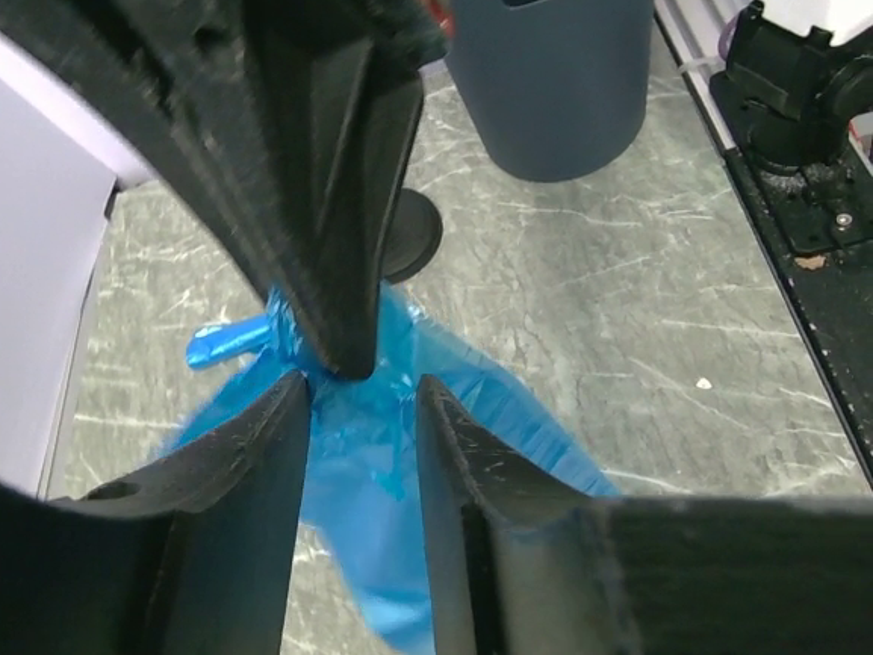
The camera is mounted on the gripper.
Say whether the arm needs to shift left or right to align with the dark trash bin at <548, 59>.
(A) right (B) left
A
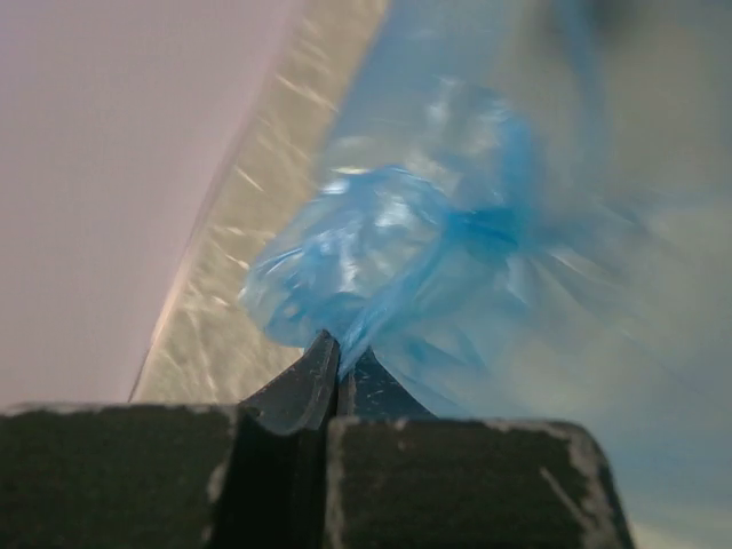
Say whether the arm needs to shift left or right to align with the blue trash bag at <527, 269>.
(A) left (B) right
B
